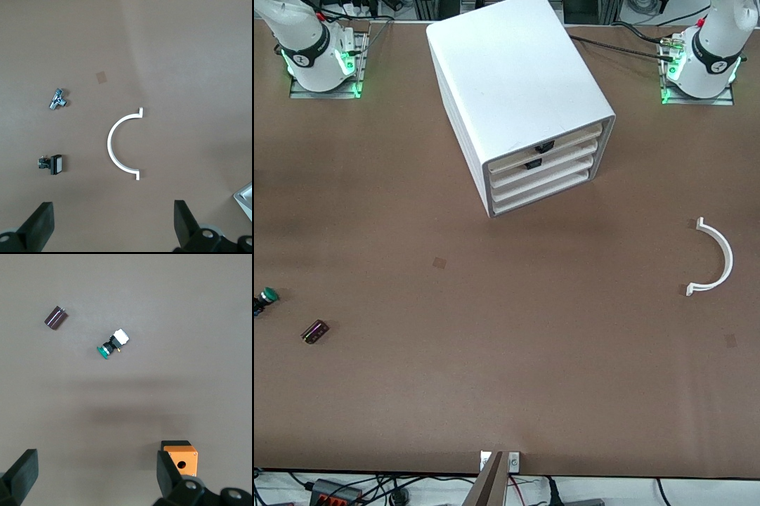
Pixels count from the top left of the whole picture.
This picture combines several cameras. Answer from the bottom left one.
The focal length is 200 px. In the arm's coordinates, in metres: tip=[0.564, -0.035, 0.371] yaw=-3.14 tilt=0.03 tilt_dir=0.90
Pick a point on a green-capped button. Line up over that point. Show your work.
Green-capped button: pixel (112, 344)
Spot straight below the gripper: (109, 384)
Gap right in the image ≈ 0.010 m
Gap up in the image ≈ 0.101 m
Image right, in the arm's axes = (cos(yaw), sin(yaw)) = (cos(-3.14), sin(-3.14)) = (-1.000, -0.002)
Image up, in the arm's axes = (-sin(yaw), cos(yaw)) = (0.002, -1.000)
Move = gap right * image right + gap up * image up = 0.010 * (-1.000, -0.002) + 0.101 * (0.002, -1.000) = (-0.010, -0.101) m
Goal = tip + move = (0.564, -0.035) + (-0.010, -0.101) = (0.554, -0.136) m
Length of the move = sqrt((-0.010)^2 + (-0.101)^2) = 0.101 m
Lined up before the move (within 0.02 m)? 0.101 >= 0.02, so no
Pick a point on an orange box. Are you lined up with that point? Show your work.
Orange box: pixel (180, 459)
Spot straight below the gripper: (109, 384)
Gap right in the image ≈ 0.176 m
Gap up in the image ≈ -0.181 m
Image right, in the arm's axes = (cos(yaw), sin(yaw)) = (cos(-3.14), sin(-3.14)) = (-1.000, -0.002)
Image up, in the arm's axes = (-sin(yaw), cos(yaw)) = (0.002, -1.000)
Move = gap right * image right + gap up * image up = 0.176 * (-1.000, -0.002) + (-0.181) * (0.002, -1.000) = (-0.176, 0.181) m
Goal = tip + move = (0.564, -0.035) + (-0.176, 0.181) = (0.388, 0.146) m
Length of the move = sqrt((-0.176)^2 + 0.181^2) = 0.252 m
Lined up (within 0.02 m)? 0.252 >= 0.02, so no
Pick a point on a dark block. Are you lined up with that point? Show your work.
Dark block: pixel (56, 317)
Spot straight below the gripper: (109, 384)
Gap right in the image ≈ -0.125 m
Gap up in the image ≈ 0.168 m
Image right, in the arm's axes = (cos(yaw), sin(yaw)) = (cos(-3.14), sin(-3.14)) = (-1.000, -0.002)
Image up, in the arm's axes = (-sin(yaw), cos(yaw)) = (0.002, -1.000)
Move = gap right * image right + gap up * image up = -0.125 * (-1.000, -0.002) + 0.168 * (0.002, -1.000) = (0.125, -0.168) m
Goal = tip + move = (0.564, -0.035) + (0.125, -0.168) = (0.689, -0.203) m
Length of the move = sqrt(0.125^2 + (-0.168)^2) = 0.209 m
Lined up (within 0.02 m)? 0.209 >= 0.02, so no
